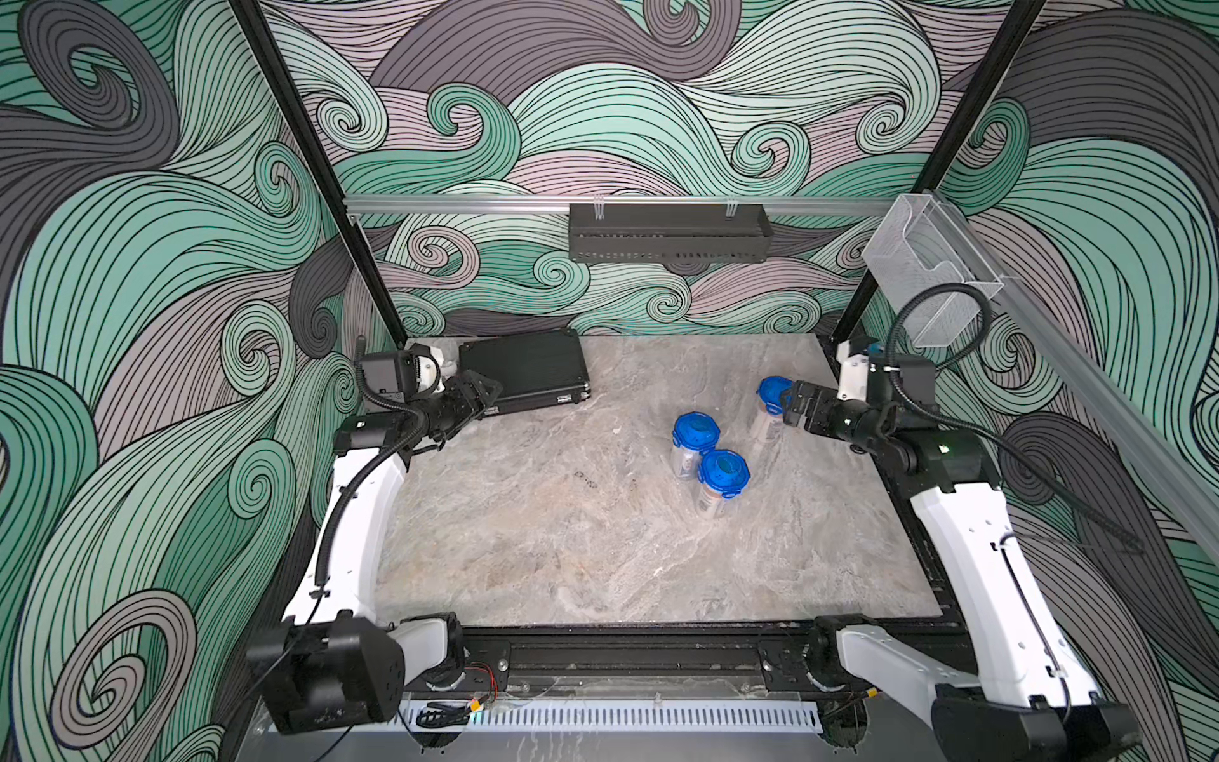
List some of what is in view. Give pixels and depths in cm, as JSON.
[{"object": "black ribbed case", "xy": [541, 369], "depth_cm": 113.4}]
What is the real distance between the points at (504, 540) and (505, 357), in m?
0.44
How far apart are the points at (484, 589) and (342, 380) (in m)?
0.55
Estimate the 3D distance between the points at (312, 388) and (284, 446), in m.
0.13
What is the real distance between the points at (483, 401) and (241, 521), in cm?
44.3
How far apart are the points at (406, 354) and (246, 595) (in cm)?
50.6
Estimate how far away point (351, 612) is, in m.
0.40
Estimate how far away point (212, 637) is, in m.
0.67
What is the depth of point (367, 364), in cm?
57.5
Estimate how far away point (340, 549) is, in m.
0.43
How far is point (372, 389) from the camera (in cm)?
57.8
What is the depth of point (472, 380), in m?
0.70
